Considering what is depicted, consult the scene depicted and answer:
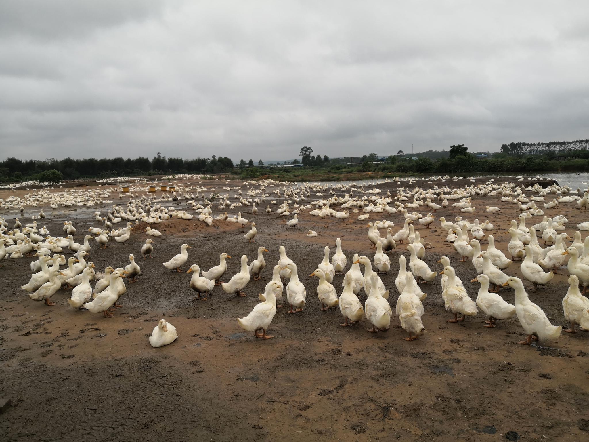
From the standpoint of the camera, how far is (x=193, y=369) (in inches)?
232

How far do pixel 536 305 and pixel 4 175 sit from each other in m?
95.6

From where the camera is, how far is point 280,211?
25.2 meters

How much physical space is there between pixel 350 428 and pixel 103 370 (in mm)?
4191

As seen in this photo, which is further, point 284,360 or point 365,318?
point 365,318

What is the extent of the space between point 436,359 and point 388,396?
133cm

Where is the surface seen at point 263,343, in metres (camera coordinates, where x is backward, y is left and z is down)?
(-6.67, 0.57, 2.29)

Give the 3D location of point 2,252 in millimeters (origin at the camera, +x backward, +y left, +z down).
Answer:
(-12891, 10538, 1137)

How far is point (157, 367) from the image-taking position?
19.7ft

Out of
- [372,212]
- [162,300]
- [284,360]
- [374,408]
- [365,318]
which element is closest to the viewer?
[374,408]

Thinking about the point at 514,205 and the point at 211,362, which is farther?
the point at 514,205

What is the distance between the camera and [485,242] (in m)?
13.3

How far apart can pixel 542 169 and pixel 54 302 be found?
71.8 meters

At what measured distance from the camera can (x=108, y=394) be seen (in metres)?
5.34

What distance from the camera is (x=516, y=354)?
18.9ft

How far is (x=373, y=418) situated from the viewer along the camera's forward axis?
179 inches

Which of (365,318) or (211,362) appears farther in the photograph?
(365,318)

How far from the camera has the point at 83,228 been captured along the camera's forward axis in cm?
2177

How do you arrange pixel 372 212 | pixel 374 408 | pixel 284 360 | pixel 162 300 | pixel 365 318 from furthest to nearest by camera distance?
pixel 372 212, pixel 162 300, pixel 365 318, pixel 284 360, pixel 374 408

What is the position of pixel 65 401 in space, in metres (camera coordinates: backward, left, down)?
(-5.22, 3.35, 2.64)

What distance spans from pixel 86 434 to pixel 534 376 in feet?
20.2

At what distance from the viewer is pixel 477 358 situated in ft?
18.8

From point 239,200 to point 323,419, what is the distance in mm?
32636
